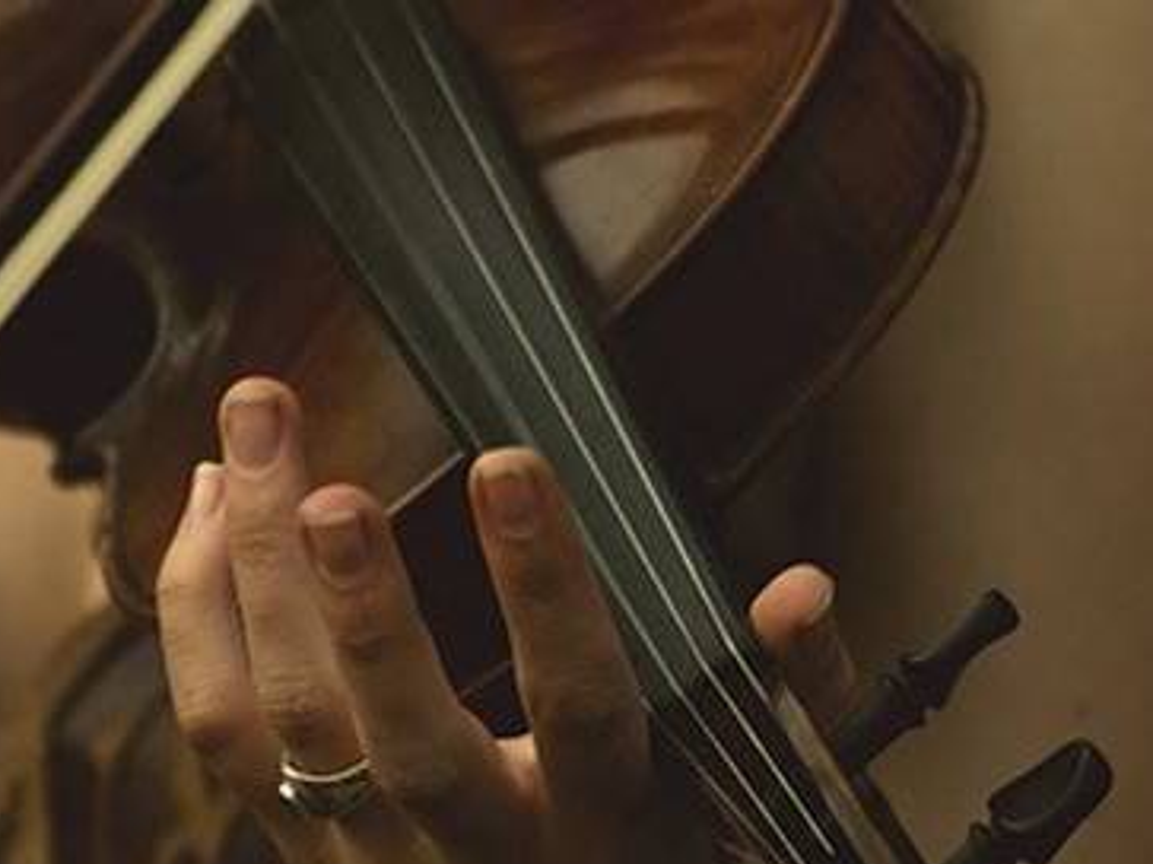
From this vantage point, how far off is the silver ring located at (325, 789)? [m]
Approx. 1.055m.
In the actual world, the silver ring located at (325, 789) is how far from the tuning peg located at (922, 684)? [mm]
Approx. 145mm.
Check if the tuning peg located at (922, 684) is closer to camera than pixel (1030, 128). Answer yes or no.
Yes.
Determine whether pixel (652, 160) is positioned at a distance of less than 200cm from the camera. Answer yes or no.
Yes.
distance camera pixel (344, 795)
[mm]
Approx. 1056mm.
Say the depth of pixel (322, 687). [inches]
Approx. 40.9in.
